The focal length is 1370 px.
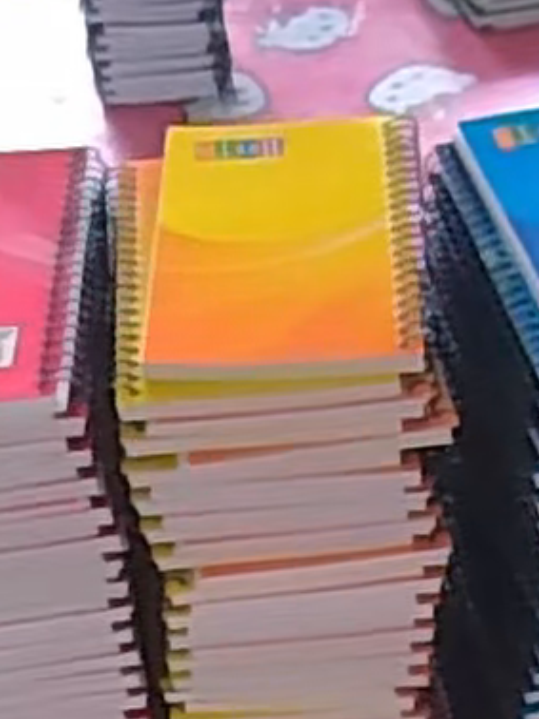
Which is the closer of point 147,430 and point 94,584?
point 147,430

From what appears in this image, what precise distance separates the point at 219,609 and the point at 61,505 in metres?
0.064

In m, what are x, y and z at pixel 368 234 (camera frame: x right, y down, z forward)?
(0.031, -0.038, 0.437)

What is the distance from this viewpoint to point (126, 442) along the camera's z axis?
399 millimetres

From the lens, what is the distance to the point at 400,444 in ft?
1.330

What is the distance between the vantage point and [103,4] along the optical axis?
101.9 cm

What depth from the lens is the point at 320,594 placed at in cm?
43.9

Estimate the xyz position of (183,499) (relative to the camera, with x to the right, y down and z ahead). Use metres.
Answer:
(-0.026, 0.042, 0.412)

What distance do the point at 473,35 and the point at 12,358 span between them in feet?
2.639

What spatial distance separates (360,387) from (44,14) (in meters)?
0.873

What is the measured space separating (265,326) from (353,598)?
9.6cm

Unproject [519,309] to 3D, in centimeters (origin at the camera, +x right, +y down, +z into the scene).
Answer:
(7.6, -1.5, 42.3)

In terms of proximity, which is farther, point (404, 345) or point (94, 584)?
point (94, 584)

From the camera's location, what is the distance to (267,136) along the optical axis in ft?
1.595

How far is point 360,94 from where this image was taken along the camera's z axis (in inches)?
41.87

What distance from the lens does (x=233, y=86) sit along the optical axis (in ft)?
3.415

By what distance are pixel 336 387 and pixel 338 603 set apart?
83 millimetres

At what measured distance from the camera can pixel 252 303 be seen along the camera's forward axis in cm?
41.7

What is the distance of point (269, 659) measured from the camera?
453mm

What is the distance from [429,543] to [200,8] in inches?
26.40
